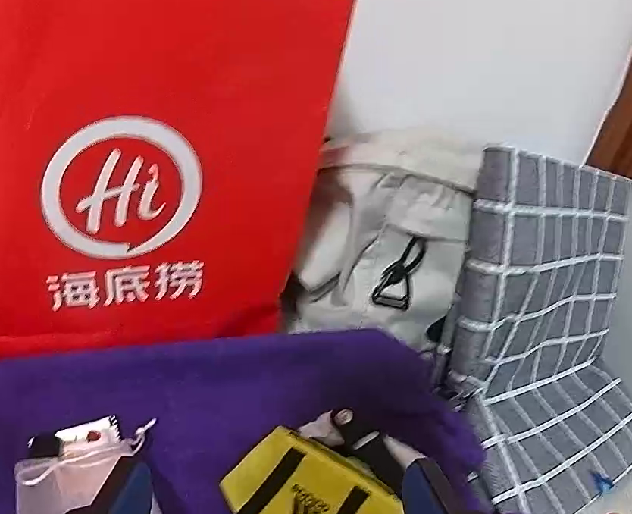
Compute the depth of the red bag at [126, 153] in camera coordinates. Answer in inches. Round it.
9 in
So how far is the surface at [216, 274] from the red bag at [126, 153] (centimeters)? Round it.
10 cm
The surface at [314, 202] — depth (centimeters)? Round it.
37 cm
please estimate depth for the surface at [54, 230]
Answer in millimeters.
226 mm
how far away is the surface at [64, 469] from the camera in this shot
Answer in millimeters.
219 mm
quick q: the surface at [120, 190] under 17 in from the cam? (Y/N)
Y
